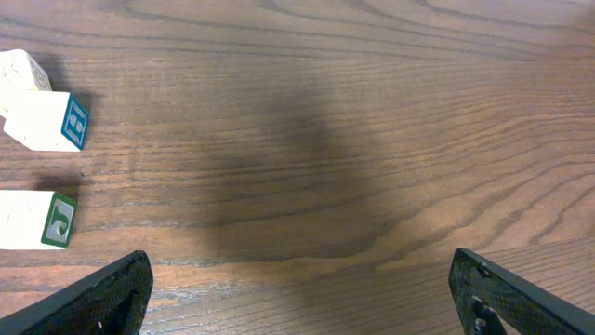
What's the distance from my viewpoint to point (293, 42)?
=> approximately 28.3 centimetres
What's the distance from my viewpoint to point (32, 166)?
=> approximately 20.2 centimetres
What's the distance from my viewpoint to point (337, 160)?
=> approximately 24.8 centimetres
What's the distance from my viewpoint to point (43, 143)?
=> approximately 19.8 centimetres
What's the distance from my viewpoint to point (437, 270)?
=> approximately 23.1 centimetres
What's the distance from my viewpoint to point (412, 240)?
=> approximately 23.6 centimetres
